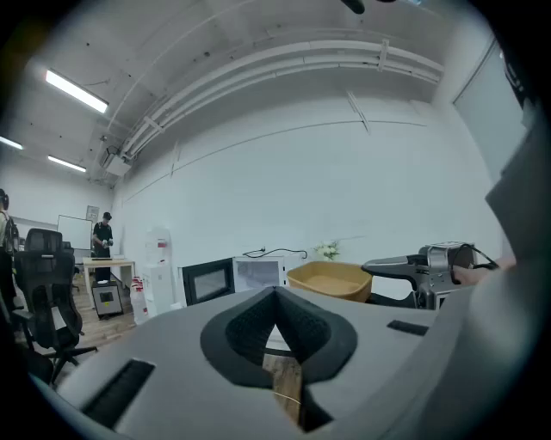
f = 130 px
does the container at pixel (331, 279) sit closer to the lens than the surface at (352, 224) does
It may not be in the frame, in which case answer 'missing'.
yes

